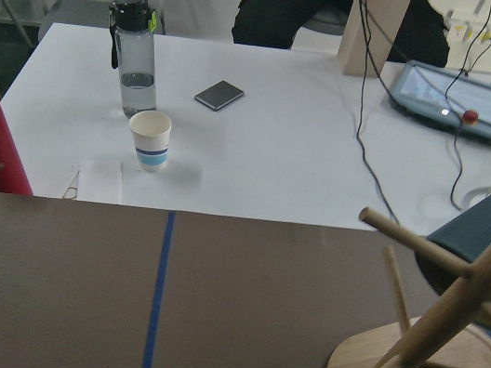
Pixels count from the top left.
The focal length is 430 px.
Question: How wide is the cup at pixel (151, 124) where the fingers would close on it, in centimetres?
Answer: 5.3 centimetres

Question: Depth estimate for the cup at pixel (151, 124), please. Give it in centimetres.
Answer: 69.6 centimetres

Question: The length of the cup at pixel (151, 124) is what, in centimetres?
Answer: 9.8 centimetres

